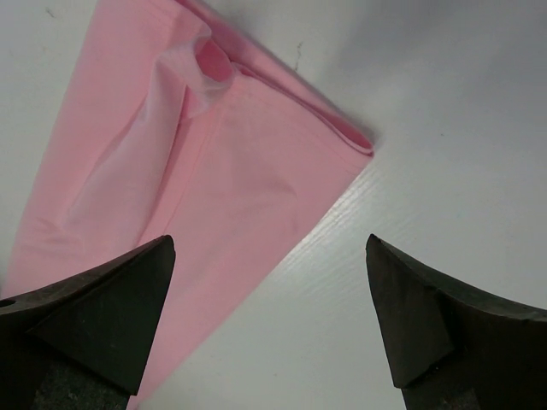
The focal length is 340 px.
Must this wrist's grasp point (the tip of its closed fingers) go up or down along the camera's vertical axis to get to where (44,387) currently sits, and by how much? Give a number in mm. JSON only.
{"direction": "down", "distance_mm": 21}

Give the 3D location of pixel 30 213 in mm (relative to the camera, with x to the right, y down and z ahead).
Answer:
(-256, 10, 340)

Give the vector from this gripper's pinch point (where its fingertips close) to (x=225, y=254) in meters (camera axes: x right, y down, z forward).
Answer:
(-0.046, 0.030, 0.163)

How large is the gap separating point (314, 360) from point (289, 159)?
0.232 m

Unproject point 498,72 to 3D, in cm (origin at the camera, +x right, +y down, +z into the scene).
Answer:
(13.0, -7.8, 19.7)

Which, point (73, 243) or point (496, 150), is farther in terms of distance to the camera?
point (73, 243)

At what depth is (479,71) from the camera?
19.9 cm

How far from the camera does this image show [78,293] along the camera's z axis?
0.084 m

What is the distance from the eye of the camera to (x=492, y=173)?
0.744ft

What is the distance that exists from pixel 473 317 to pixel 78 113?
11.98 inches

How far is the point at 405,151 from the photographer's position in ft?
0.760

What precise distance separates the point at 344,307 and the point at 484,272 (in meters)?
0.121

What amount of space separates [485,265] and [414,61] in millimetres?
167

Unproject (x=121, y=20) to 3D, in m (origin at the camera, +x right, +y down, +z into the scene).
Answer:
(-0.109, -0.126, 0.228)

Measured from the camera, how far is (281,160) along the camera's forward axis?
25.4cm

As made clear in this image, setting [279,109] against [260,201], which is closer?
[279,109]

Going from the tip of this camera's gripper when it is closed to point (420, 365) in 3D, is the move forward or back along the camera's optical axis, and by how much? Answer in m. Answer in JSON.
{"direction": "back", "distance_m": 0.058}

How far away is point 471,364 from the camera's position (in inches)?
2.64

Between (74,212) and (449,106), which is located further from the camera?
(74,212)

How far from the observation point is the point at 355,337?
330mm

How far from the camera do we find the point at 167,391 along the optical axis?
45.7 cm

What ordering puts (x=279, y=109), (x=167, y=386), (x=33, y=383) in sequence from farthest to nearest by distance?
(x=167, y=386)
(x=279, y=109)
(x=33, y=383)

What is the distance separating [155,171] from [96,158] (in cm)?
5.7

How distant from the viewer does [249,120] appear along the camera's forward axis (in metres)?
0.244

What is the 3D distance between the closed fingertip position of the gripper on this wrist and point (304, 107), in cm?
11.9

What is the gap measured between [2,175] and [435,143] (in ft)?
1.275

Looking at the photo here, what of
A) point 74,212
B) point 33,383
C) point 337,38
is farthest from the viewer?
point 74,212
